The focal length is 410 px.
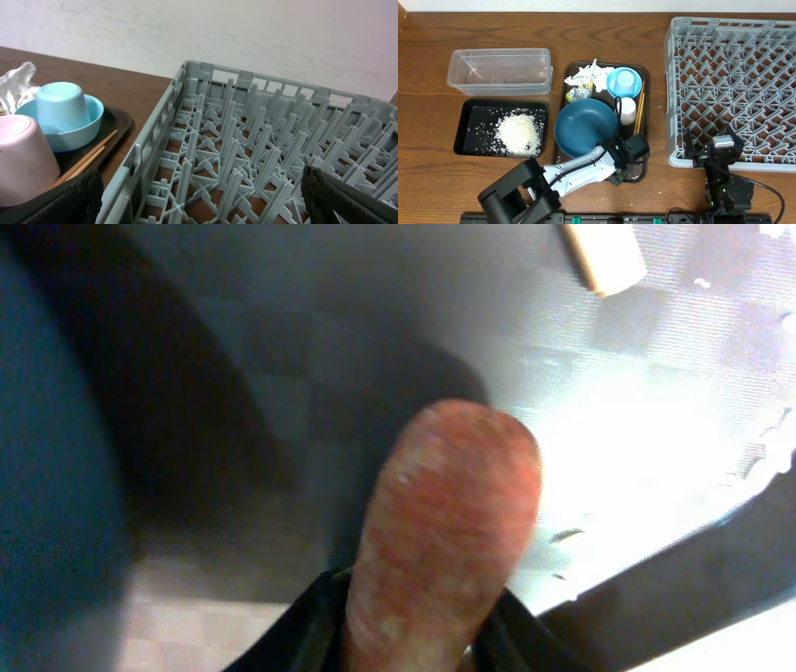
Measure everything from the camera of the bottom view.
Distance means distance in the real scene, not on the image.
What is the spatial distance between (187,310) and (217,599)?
0.223 ft

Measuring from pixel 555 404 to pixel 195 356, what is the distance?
70 mm

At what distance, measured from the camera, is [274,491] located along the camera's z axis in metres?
0.087

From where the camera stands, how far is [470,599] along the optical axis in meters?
0.067

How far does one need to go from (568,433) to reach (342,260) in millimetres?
54

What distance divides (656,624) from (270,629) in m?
0.081

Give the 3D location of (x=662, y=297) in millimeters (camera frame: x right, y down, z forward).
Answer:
(46, -27, 71)

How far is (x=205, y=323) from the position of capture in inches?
2.92

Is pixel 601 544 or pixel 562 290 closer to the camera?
pixel 562 290

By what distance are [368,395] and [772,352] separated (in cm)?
7.6

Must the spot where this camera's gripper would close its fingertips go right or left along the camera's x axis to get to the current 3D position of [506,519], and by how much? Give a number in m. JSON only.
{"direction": "right", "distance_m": 0.017}

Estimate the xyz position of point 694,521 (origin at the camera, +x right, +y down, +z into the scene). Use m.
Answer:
(0.065, 0.016, 0.089)

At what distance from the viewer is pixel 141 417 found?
0.267ft

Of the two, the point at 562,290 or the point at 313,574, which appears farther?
the point at 313,574

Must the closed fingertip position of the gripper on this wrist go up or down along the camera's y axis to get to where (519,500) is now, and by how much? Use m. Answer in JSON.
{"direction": "up", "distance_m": 0.025}

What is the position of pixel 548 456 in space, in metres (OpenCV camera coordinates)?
(0.031, 0.001, 0.083)

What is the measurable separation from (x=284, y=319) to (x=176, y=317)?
0.066 feet

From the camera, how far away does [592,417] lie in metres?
0.080

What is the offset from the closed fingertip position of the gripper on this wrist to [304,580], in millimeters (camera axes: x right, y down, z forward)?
(-22, -2, 1)

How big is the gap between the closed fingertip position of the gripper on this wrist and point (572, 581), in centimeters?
4.2

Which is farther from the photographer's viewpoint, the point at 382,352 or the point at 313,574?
the point at 313,574

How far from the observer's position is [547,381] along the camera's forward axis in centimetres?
7.7

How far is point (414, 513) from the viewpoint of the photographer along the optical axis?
0.212 ft

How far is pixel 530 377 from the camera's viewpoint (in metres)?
0.077

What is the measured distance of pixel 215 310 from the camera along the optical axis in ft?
0.240
